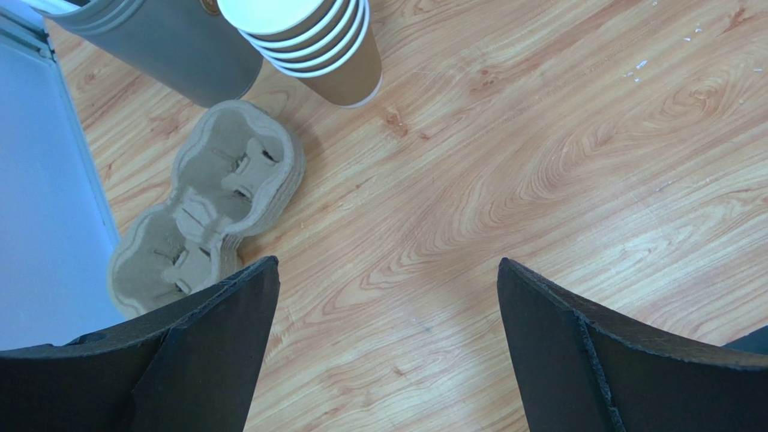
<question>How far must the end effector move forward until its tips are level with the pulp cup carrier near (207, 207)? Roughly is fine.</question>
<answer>5 inches</answer>
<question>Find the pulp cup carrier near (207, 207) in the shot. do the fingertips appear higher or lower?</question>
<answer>lower</answer>
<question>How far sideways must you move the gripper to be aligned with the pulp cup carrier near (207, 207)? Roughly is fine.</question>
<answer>left by 6 inches</answer>
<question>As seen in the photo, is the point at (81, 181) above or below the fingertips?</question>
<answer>above</answer>
